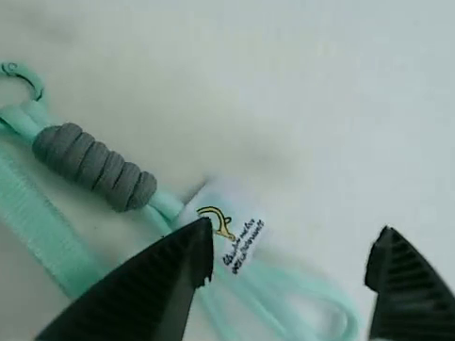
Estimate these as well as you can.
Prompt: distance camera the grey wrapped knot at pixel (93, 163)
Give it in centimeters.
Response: around 15.4 centimeters

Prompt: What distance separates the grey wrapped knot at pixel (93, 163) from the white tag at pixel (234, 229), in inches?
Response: around 2.3 inches

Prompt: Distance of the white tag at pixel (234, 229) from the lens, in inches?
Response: around 6.6 inches

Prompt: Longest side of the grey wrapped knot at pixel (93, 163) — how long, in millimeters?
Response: around 45 millimeters

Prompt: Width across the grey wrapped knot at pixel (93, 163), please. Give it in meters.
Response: around 0.017 meters

